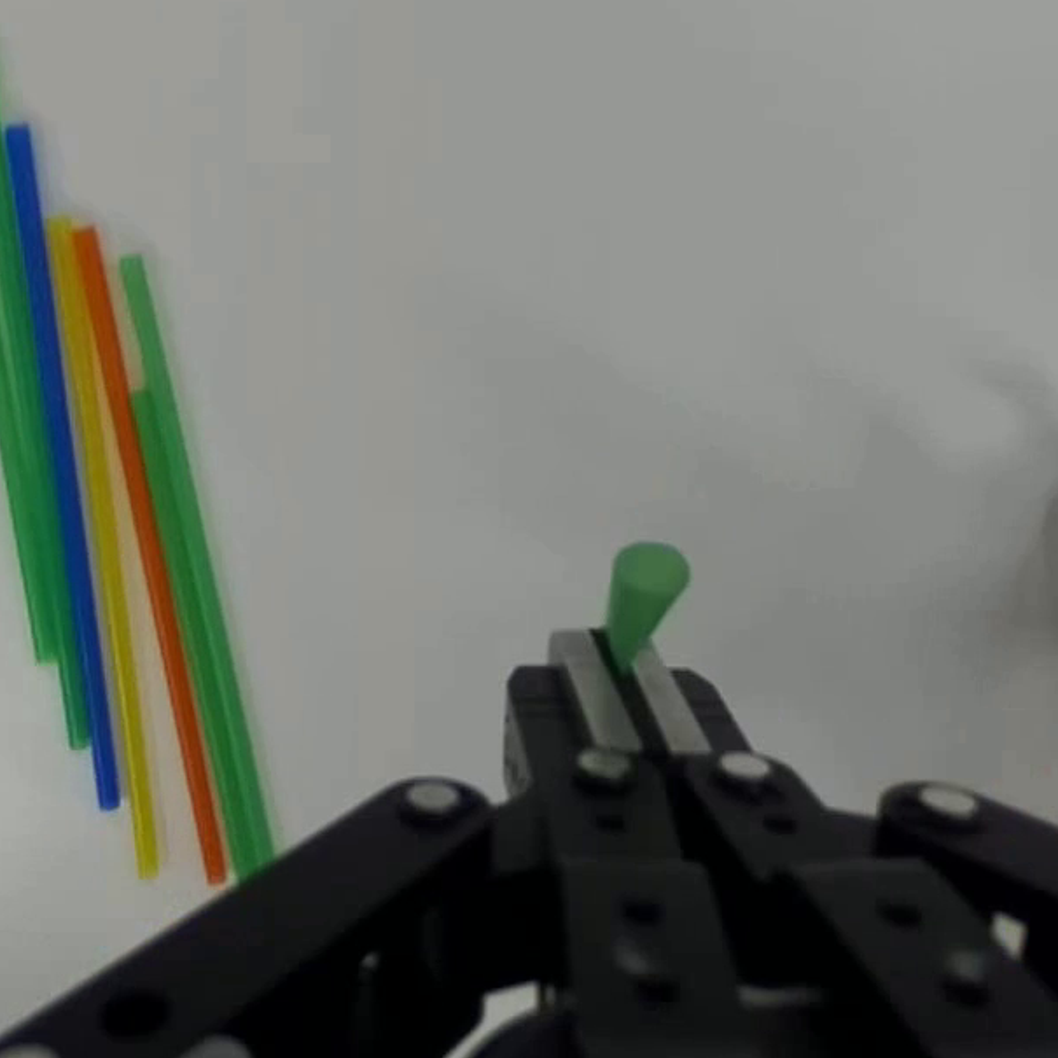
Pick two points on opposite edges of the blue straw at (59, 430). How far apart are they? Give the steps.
Physical size ≈ 24.8 cm
Opposite edges: (16, 124), (112, 808)
Size in pixels = √((112 − 16)² + (808 − 124)²) = 691 px
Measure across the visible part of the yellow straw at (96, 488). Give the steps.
Physical size ≈ 24.8 cm
Opposite edges: (60, 216), (149, 877)
Size in pixels = √((149 − 60)² + (877 − 216)²) = 667 px
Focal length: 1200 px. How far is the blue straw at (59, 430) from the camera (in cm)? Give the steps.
Distance = focal length × physical size / size in pixels = 1200 × 24.8 / 691 = 43.1 cm
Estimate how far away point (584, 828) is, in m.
0.117
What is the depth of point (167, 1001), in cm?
9.2
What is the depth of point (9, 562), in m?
0.439
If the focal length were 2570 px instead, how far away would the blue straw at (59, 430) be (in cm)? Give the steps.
Distance = focal length × physical size / size in pixels = 2570 × 24.8 / 691 = 92.2 cm
